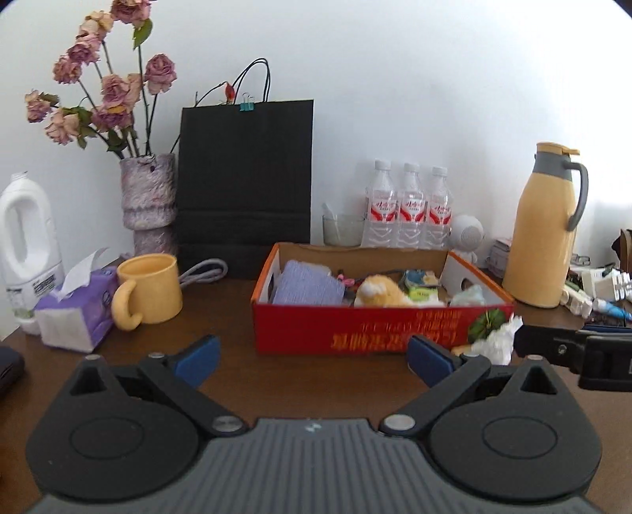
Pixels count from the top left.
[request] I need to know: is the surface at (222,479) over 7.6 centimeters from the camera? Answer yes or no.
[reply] No
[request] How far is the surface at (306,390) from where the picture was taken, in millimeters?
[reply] The camera is 282 millimeters from the surface at (306,390).
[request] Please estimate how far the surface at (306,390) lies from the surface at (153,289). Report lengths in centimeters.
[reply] It comes to 24.6 centimeters.
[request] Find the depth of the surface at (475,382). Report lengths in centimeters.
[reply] About 7.4 centimeters.
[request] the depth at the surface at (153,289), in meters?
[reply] Close to 0.362 meters.
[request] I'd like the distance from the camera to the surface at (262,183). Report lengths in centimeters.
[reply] Somewhere near 49.6 centimeters.
